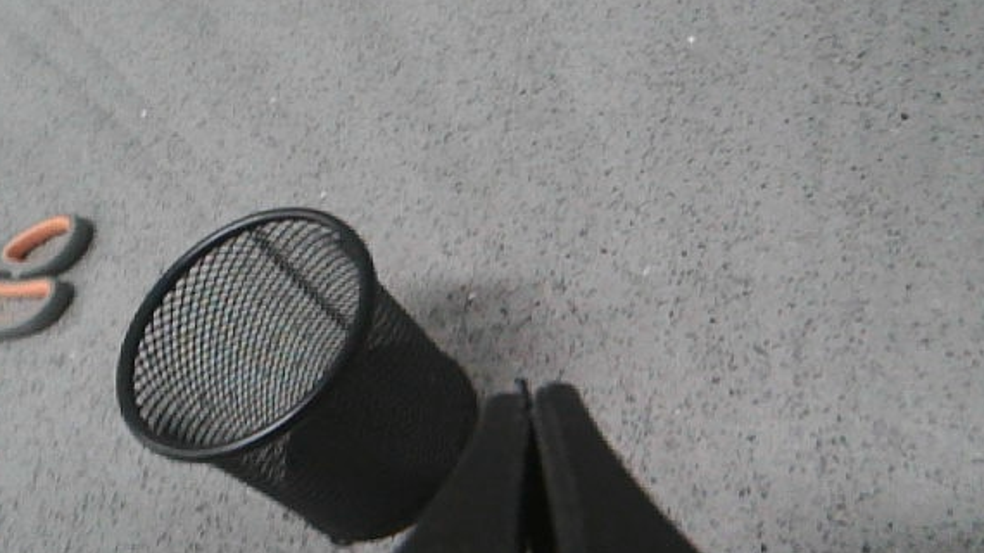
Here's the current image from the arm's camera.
<question>Tell me which way, left or right, the TCP should go for the scissors.</question>
<answer>That's left.</answer>
<question>Horizontally speaking, is the bucket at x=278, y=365 right of the tool tip?</question>
<answer>No</answer>
<question>Along the direction of approach, how far does the scissors lie ahead of the tips?</question>
<answer>I'd say 327 mm.</answer>
<question>Along the viewing direction, how far away is the bucket?</question>
<answer>I'd say 335 mm.</answer>
